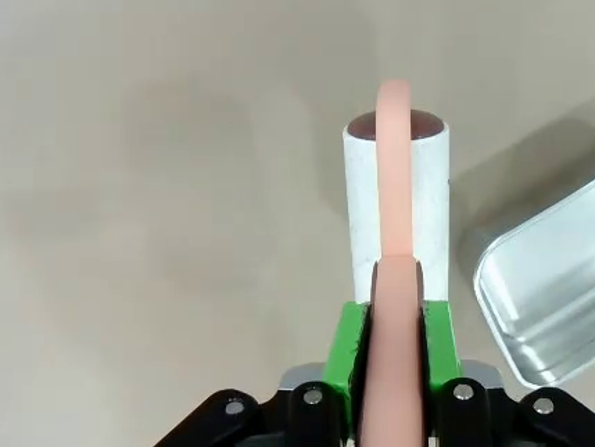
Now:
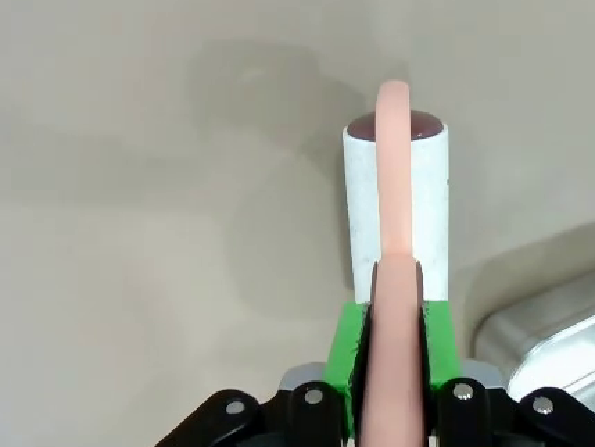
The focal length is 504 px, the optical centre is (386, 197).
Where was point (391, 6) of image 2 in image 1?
[279, 9]
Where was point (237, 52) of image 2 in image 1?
[182, 85]
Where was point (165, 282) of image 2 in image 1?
[189, 259]
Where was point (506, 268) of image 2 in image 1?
[474, 184]
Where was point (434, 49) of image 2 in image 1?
[327, 26]
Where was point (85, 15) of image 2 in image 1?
[81, 99]
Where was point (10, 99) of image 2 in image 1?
[54, 166]
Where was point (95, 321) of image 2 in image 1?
[151, 299]
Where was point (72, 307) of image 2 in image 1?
[133, 293]
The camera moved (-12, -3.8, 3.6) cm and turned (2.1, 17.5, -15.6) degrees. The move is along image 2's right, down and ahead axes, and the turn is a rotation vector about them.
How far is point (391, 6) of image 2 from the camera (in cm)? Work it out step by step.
In image 1: (279, 9)
Lens distortion: too large to triangulate
Depth by eye: about 22.9 cm
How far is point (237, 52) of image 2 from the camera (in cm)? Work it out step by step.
In image 1: (182, 85)
Lens distortion: too large to triangulate
Depth by eye: about 20.8 cm
